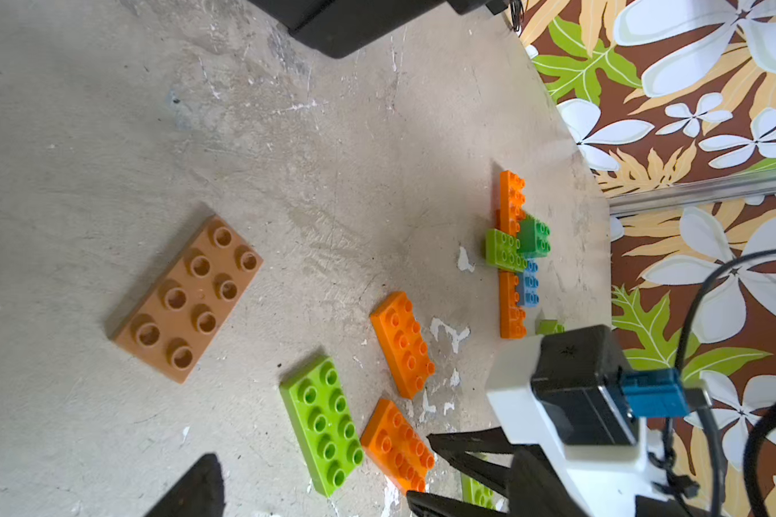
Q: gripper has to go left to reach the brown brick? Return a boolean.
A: True
